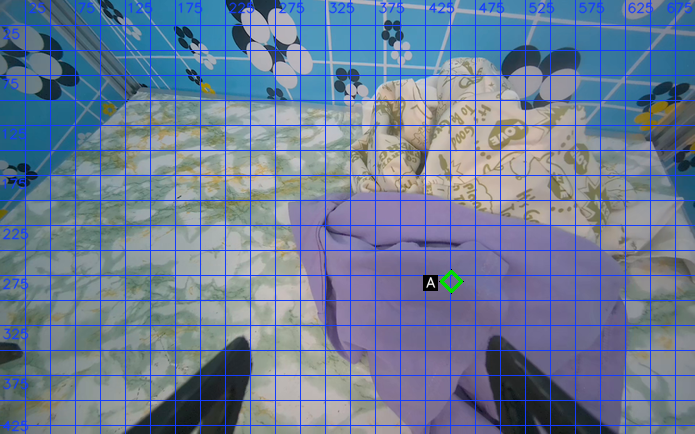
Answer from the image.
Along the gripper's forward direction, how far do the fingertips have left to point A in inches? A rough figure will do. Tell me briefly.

Roughly 3 inches.

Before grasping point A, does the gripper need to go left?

No

